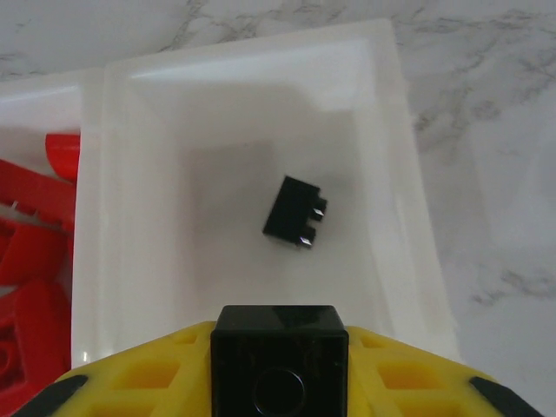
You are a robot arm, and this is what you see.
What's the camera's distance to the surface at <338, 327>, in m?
0.077
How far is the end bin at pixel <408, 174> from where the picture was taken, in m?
0.122
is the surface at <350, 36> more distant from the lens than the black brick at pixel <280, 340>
yes
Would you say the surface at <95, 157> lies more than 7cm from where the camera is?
yes
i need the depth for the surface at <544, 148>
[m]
0.194
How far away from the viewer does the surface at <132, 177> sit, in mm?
141
